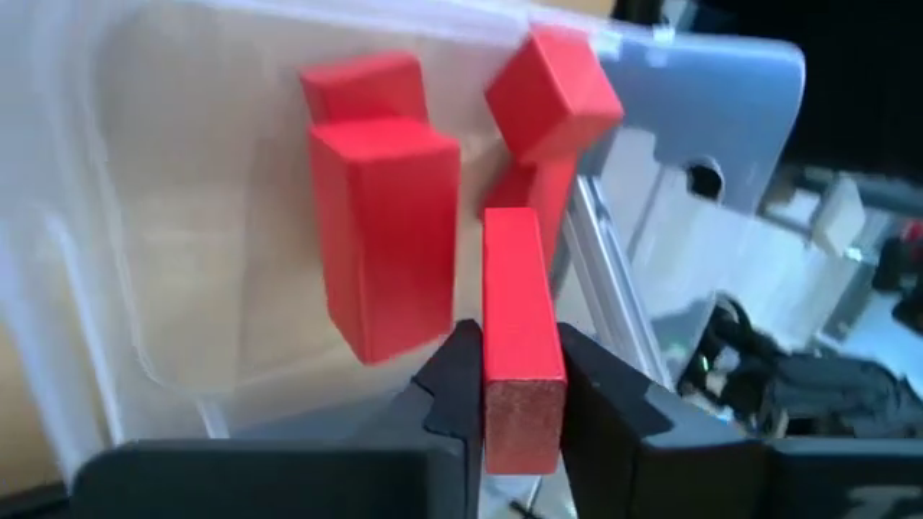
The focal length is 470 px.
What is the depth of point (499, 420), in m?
0.081
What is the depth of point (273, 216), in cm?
15.0
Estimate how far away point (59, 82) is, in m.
0.103
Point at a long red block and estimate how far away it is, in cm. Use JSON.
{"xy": [555, 107], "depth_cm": 14.5}
